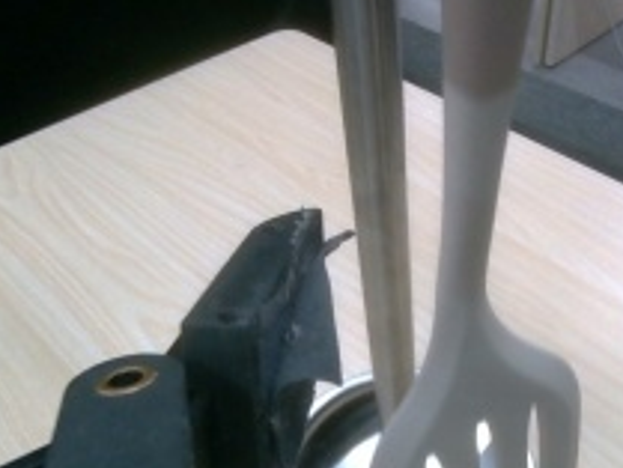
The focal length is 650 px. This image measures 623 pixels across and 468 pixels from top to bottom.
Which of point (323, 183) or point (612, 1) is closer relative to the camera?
point (323, 183)

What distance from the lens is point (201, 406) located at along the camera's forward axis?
0.07 m

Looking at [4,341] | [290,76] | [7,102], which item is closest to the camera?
[4,341]

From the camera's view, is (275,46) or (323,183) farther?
(275,46)

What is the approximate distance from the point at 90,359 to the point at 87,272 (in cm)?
8.3

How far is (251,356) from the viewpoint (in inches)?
2.87

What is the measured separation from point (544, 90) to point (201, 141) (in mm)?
1568

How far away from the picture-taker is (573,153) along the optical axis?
1.68 m

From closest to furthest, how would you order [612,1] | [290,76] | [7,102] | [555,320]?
1. [555,320]
2. [290,76]
3. [7,102]
4. [612,1]

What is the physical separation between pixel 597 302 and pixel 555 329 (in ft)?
0.13

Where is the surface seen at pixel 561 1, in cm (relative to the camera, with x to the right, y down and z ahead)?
(76.7, -71.7, 186.9)

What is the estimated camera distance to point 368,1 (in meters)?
0.16

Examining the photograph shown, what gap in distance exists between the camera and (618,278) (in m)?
0.45

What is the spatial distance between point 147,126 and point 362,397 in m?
0.38

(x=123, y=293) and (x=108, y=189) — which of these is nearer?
(x=123, y=293)

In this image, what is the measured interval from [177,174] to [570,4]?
1.74 meters

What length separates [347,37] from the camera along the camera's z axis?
0.17 metres

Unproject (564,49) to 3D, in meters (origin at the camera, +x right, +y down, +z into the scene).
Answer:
(0.830, -0.608, 2.001)

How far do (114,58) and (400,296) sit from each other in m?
0.81

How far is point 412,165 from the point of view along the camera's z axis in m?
0.57

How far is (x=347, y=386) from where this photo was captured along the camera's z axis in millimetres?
402

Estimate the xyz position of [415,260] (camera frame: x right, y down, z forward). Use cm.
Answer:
(8.0, 2.0, 48.5)

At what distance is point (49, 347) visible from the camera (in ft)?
1.55
